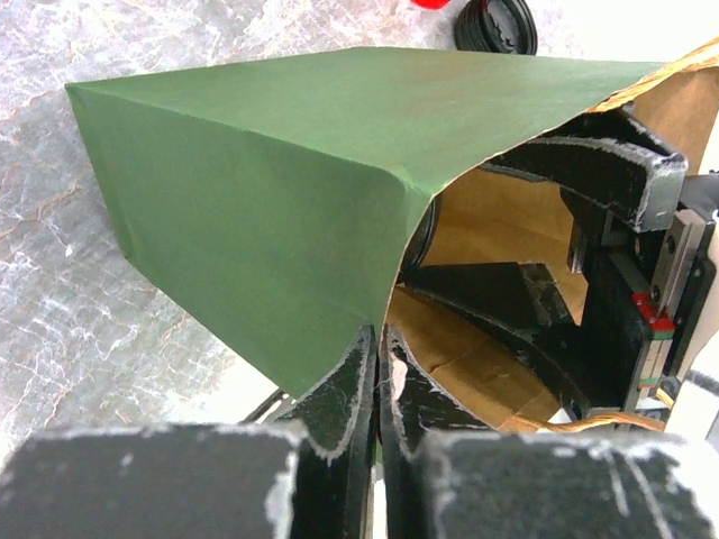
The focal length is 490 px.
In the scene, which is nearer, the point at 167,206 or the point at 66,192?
the point at 167,206

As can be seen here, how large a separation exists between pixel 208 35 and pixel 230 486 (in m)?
0.418

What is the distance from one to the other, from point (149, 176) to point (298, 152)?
0.130m

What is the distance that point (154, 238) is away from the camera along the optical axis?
26.7 centimetres

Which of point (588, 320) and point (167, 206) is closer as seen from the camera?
point (588, 320)

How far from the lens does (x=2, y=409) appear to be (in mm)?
282

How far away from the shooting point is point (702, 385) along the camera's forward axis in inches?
4.38

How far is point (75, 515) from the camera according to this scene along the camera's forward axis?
0.101 feet

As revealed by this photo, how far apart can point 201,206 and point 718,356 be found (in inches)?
7.11

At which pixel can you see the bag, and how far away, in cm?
(271, 168), 15.1 cm

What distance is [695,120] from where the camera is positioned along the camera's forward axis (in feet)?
0.617

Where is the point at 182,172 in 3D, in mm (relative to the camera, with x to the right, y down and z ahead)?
(-73, -40, 204)

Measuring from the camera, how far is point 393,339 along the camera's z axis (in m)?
0.124

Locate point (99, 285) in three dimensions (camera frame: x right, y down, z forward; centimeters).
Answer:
(-16.6, 1.0, 31.8)

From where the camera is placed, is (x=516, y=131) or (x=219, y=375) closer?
(x=516, y=131)

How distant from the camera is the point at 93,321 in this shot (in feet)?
1.027

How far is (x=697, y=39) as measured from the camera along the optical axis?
66.6 cm

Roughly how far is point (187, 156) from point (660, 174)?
16.6 cm
